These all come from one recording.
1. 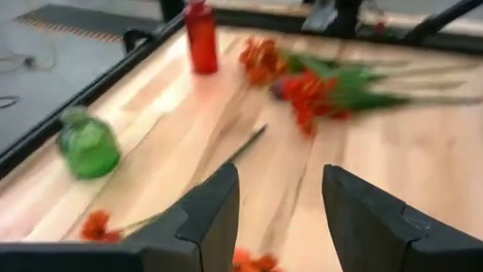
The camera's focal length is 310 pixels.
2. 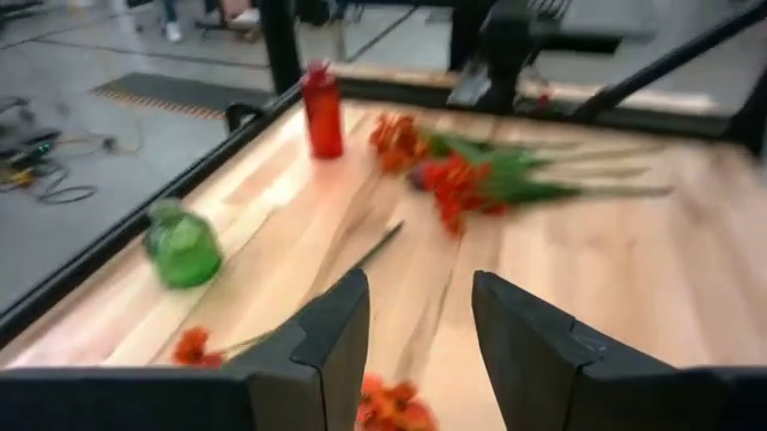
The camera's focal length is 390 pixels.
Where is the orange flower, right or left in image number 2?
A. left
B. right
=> A
